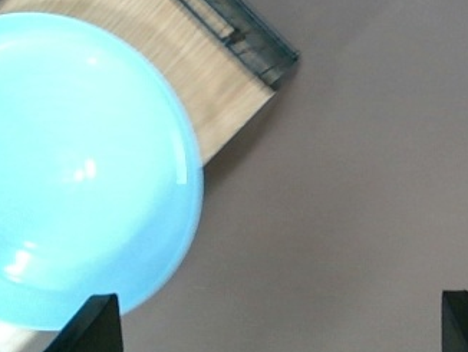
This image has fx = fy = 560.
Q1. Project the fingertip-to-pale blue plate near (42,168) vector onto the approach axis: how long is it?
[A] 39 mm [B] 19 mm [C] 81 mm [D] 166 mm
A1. [D] 166 mm

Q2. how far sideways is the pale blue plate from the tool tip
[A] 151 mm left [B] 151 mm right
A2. [A] 151 mm left

